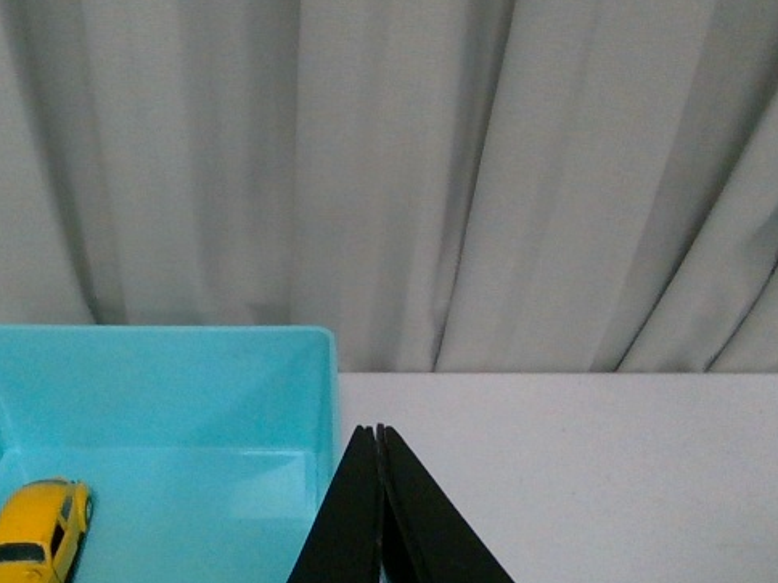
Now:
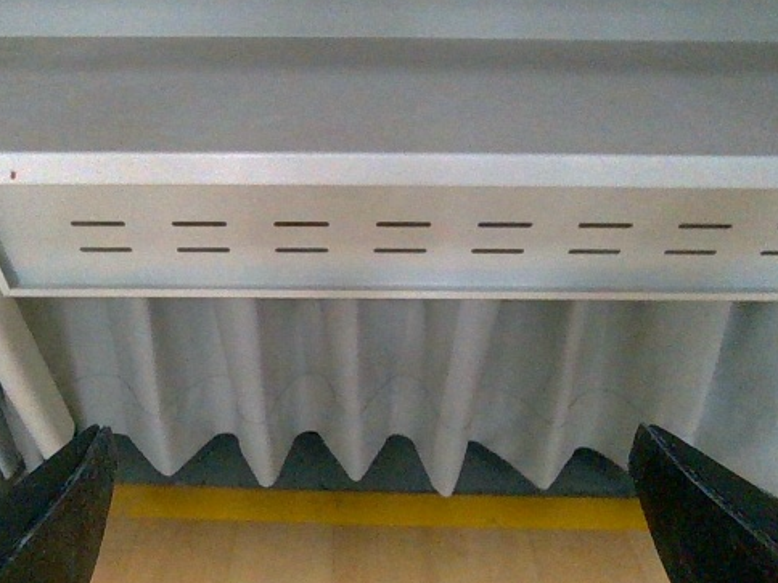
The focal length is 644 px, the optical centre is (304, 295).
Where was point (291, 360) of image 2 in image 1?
hidden
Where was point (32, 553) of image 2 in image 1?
on the gripper
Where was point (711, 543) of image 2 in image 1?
on the gripper
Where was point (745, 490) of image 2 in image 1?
on the gripper
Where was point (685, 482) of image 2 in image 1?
on the gripper
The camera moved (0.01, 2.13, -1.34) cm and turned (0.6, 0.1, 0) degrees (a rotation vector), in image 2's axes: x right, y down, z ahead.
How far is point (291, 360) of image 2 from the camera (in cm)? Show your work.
In image 1: hidden, so can't triangulate
Estimated depth ≈ 72.8 cm
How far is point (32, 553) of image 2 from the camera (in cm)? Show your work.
In image 1: it moves with the camera, so can't triangulate
Estimated depth ≈ 7.5 cm
